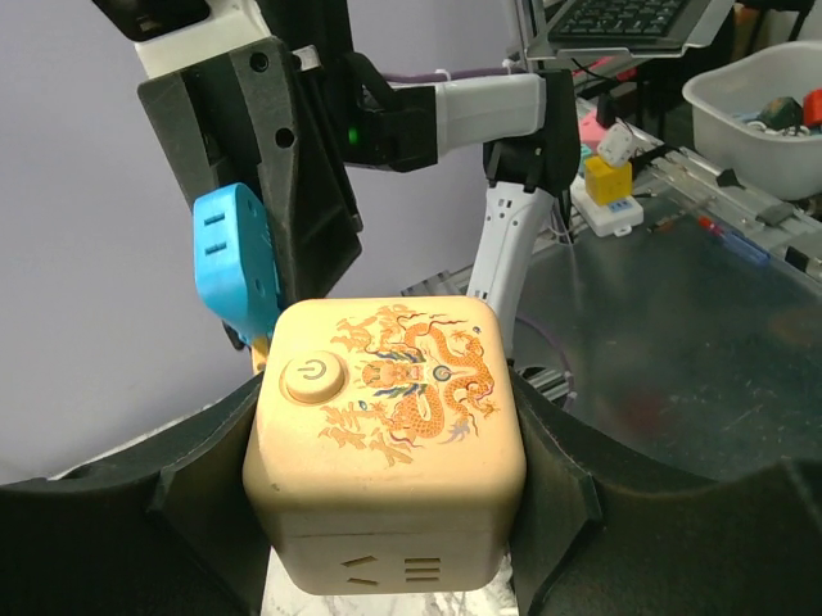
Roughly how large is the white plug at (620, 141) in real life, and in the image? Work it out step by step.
Real size ≈ 6.0 cm
Endpoints: (607, 163), (628, 129)
Apparent size = √((628 − 607)² + (163 − 129)²) = 40 px
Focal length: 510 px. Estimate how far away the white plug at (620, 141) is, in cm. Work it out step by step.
Distance from the camera = focal length × real size / apparent size = 510 × 6.0 / 40 = 76.5 cm
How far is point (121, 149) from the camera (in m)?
0.621
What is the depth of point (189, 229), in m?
0.713
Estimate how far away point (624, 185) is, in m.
0.829
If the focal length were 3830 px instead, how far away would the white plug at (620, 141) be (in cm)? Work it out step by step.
Distance from the camera = focal length × real size / apparent size = 3830 × 6.0 / 40 = 574.5 cm
